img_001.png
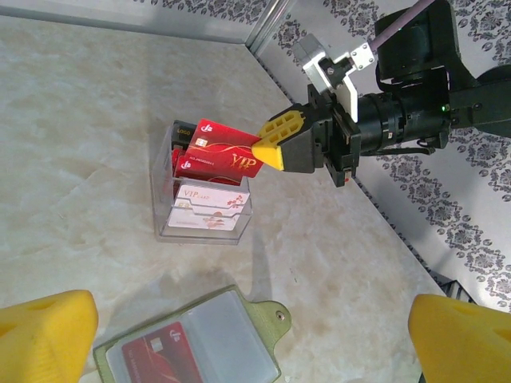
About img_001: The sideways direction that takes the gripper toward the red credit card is left.
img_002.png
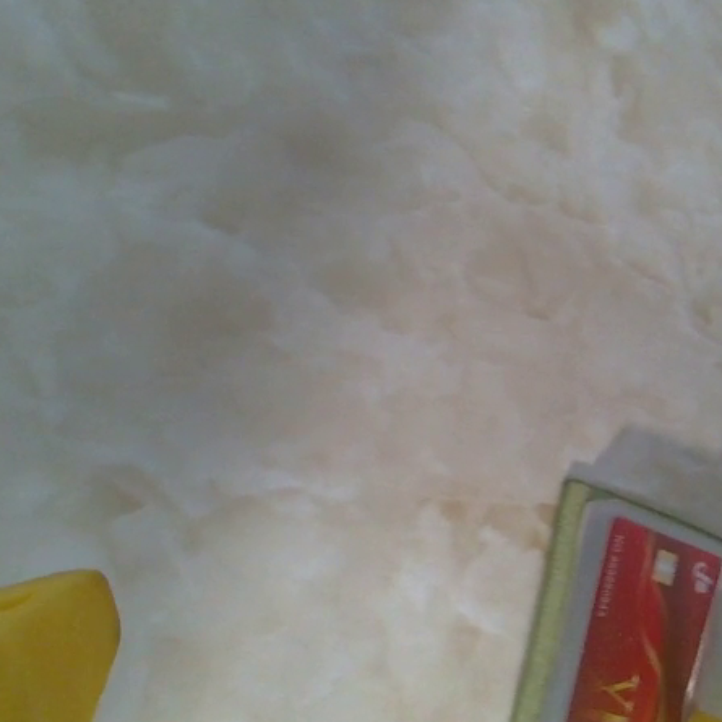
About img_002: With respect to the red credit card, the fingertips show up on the left side of the frame.
